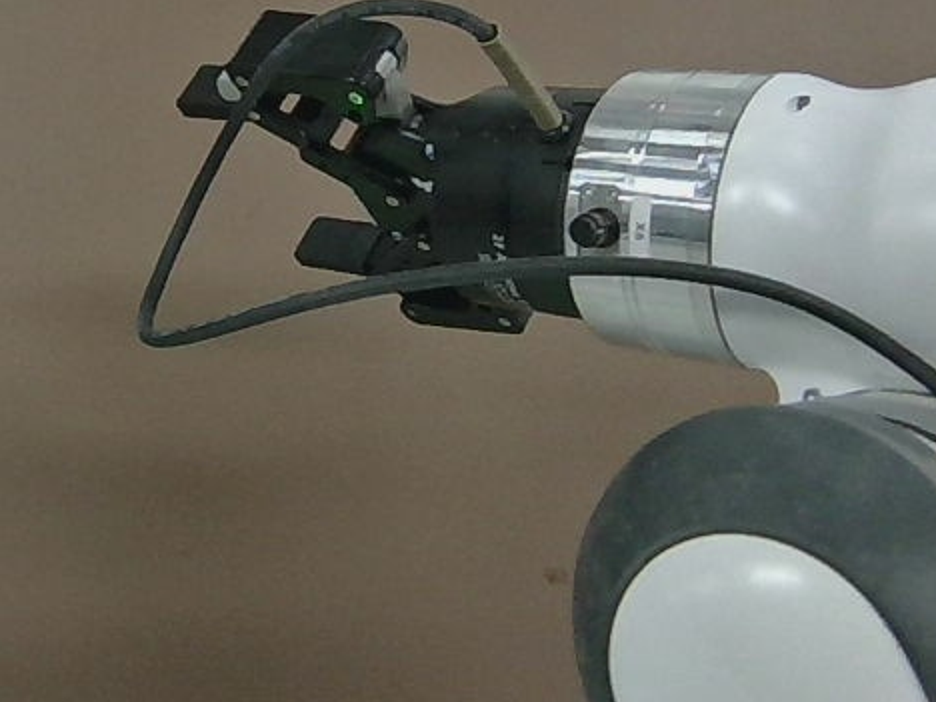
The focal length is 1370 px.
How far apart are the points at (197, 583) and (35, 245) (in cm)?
23.6
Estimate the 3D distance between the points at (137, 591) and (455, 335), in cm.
25.4
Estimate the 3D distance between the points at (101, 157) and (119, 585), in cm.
26.9
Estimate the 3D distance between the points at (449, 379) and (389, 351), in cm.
4.2
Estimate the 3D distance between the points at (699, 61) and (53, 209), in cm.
43.1
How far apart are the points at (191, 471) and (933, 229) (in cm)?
58.8
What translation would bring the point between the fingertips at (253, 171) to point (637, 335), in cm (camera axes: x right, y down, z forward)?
12.2, 5.1, -13.9
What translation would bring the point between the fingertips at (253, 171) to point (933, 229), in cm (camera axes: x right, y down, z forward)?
17.9, 1.7, -21.2
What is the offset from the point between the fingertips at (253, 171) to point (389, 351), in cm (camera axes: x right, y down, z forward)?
7.1, 10.9, 31.1
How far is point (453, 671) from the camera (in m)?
0.842
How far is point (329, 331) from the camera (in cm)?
86.9
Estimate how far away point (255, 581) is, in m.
0.847
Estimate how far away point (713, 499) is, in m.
0.294
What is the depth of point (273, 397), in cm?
86.4
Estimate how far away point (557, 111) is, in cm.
43.2
